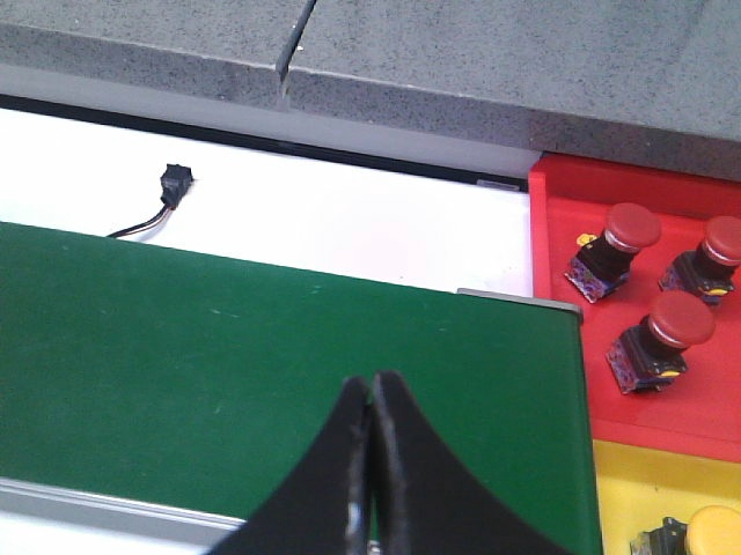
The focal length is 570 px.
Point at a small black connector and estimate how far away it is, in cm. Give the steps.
Pixel: (176, 179)
Edge pixels: (164, 203), (182, 167)
Size in the image = √((182 − 164)² + (203 − 167)²) = 40 px
True size ≈ 3.5 cm
Distance = focal length × true size ÷ size in the image = 570 × 3.5 ÷ 40 = 49.9 cm
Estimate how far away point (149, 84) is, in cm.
47.6
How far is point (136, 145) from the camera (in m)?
0.52
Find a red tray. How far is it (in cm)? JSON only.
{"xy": [692, 419], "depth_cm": 38.6}
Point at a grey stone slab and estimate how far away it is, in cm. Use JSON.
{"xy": [623, 81], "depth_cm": 46.5}
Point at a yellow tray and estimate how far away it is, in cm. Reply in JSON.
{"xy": [646, 486], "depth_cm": 35.6}
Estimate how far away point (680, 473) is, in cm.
35.0
